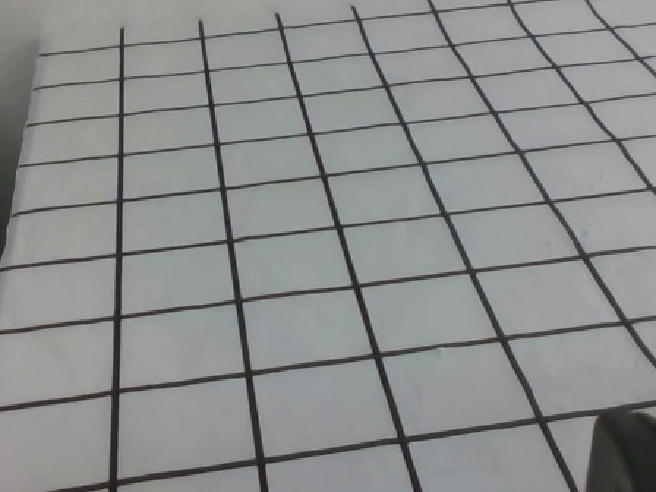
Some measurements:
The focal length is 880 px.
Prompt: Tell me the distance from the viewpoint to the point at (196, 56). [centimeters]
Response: about 56.0 cm

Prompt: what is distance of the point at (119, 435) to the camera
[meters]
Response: about 0.322 m

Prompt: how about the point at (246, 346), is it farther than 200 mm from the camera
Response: yes

